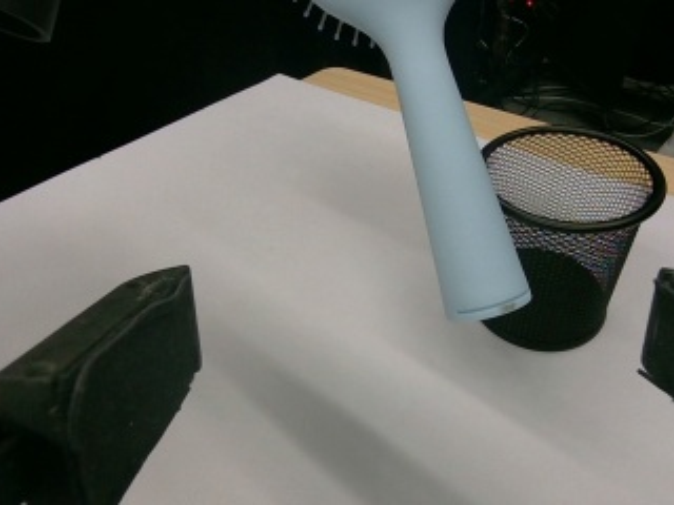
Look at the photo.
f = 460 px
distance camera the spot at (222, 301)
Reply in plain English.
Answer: 0.316 metres or so.
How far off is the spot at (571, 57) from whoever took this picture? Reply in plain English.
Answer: The spot at (571, 57) sits about 1.554 metres away.
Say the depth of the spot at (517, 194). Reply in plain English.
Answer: Depth: 0.261 metres.
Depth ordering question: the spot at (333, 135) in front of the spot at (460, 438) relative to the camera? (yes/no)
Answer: No
